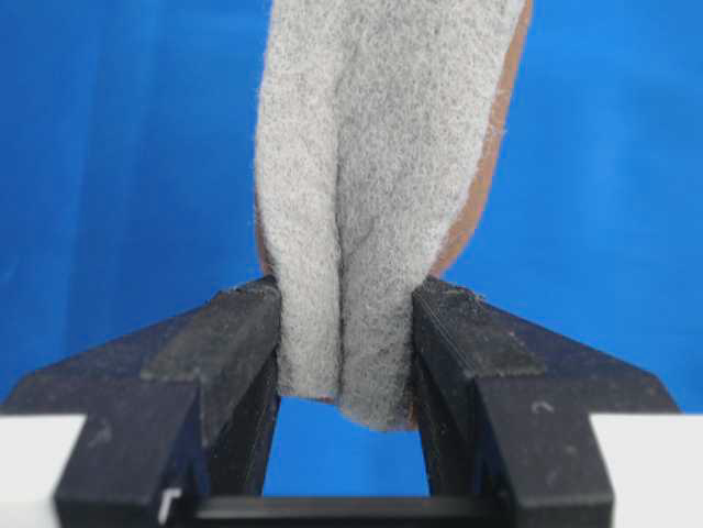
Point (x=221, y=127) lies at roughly 11 inches from the camera.
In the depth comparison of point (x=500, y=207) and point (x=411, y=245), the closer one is point (x=411, y=245).
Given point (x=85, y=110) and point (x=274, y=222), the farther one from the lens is point (x=85, y=110).
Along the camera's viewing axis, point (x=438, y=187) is 5 inches out.
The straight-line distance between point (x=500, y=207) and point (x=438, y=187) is 5 inches.
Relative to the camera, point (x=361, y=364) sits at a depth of 6 inches.
